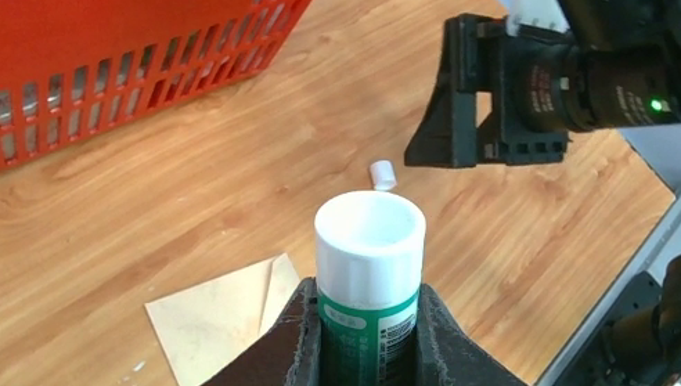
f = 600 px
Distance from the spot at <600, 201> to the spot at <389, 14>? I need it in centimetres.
About 31 centimetres.
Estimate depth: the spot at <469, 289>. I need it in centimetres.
About 52 centimetres.
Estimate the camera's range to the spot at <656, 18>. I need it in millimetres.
About 291 millimetres.
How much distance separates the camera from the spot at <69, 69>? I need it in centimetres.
About 35 centimetres.
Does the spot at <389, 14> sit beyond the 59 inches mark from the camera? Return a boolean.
False
